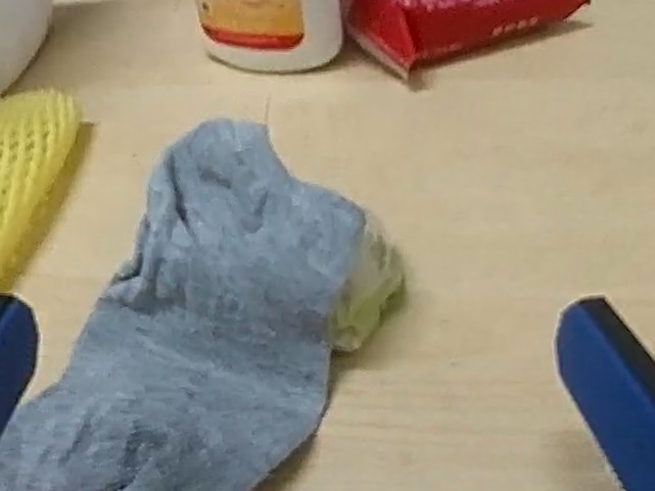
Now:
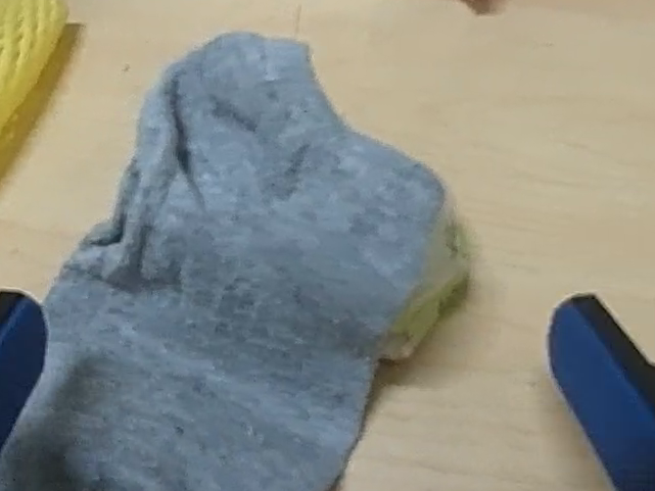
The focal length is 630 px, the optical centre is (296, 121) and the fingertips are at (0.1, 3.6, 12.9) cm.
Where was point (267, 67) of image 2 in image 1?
[236, 142]
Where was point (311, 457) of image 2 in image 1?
[291, 418]
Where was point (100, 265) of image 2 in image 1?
[126, 294]
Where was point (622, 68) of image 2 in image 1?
[538, 121]
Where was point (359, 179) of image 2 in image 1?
[303, 211]
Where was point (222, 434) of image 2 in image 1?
[223, 400]
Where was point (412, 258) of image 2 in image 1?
[341, 261]
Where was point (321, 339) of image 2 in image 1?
[288, 330]
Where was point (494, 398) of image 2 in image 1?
[429, 376]
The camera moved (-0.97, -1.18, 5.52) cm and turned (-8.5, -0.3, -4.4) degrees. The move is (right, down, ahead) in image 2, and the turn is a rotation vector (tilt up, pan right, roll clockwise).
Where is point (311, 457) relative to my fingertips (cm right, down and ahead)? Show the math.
In image 1: (291, 418)
Lens distortion: large, but it has little effect on this depth
Corrected for the turn = (291, 418) rotated by (8.5, 0.3, 4.4) degrees = (276, 310)
Shift in y = 310 - 457 = -147 px
Pixels from centre = 310 - 121 = 189 px
Depth = (focal length * move down - pixels from centre * move ahead) / shift = (630 * (-1.18) - 189 * 5.52) / (-147) = (-743.4 - 1043.28) / (-147) = -1786.68 / (-147) = 12.2 cm
Right of the camera: about 0.3 cm
Down from the camera: about 7.3 cm
From the fingertips = (right, down, depth) - fingertips = (0.3, 7.3, 12.2) - (0.1, 3.6, 12.9) = (0.2, 3.7, -0.7) cm
Is that point where the fingertips would close? no
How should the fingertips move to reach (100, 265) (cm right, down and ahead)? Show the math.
In image 1: (126, 294)
Lens distortion: small
Corrected for the turn = (126, 294) rotated by (8.5, 0.3, 4.4) degrees = (125, 184)
Shift in y = 184 - 265 = -81 px
Pixels from centre = 184 - 121 = 63 px
Depth = (focal length * move down - pixels from centre * move ahead) / shift = (630 * (-1.18) - 63 * 5.52) / (-81) = (-743.4 - 347.76) / (-81) = -1091.16 / (-81) = 13.5 cm
Right of the camera: about -4.4 cm
Down from the camera: about 3.3 cm
From the fingertips = (right, down, depth) - fingertips = (-4.4, 3.3, 13.5) - (0.1, 3.6, 12.9) = (-4.5, -0.3, 0.6) cm
Is that point where the fingertips would close? maybe
